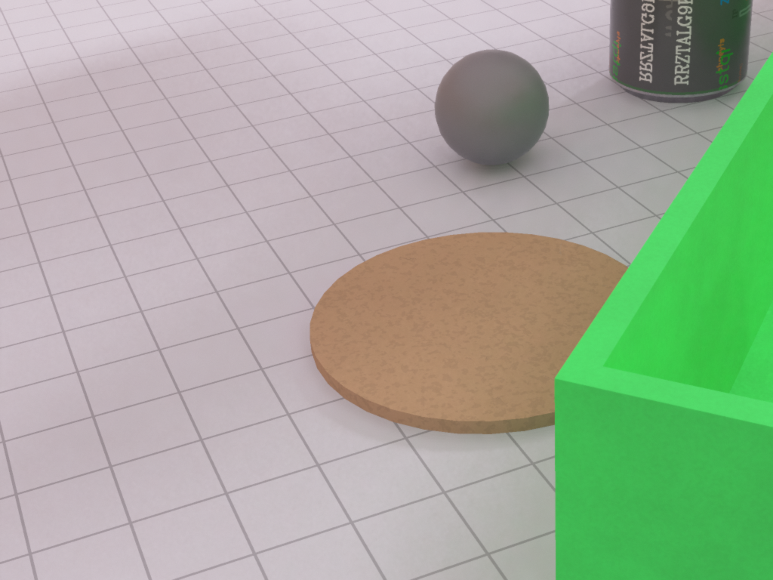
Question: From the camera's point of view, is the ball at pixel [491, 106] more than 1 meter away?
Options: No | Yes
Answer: No

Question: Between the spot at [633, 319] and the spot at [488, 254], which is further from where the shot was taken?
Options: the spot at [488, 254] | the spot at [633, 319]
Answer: the spot at [488, 254]

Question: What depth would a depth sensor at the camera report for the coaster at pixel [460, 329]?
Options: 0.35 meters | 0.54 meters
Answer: 0.35 meters

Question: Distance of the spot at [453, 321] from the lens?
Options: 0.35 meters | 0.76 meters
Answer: 0.35 meters

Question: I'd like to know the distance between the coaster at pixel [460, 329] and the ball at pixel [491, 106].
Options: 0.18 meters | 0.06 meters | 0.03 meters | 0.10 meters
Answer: 0.10 meters

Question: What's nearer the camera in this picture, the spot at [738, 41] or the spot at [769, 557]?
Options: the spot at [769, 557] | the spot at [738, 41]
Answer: the spot at [769, 557]

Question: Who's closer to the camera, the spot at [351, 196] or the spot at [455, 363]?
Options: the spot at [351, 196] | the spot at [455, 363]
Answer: the spot at [455, 363]

